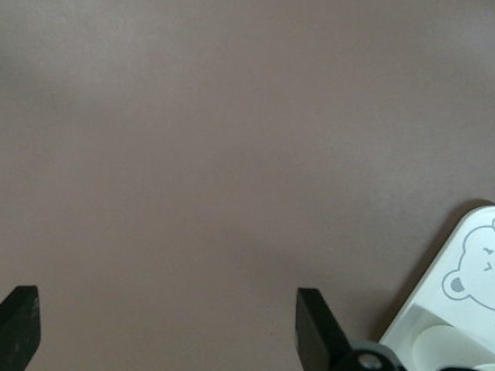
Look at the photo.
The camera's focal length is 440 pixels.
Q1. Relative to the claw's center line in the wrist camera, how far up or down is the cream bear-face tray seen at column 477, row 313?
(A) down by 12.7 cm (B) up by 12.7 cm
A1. A

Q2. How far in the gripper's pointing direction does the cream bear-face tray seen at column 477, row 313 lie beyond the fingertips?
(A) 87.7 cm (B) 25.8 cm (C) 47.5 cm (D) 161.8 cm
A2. B

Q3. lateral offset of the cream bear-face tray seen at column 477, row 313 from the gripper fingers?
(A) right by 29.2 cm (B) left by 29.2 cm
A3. A

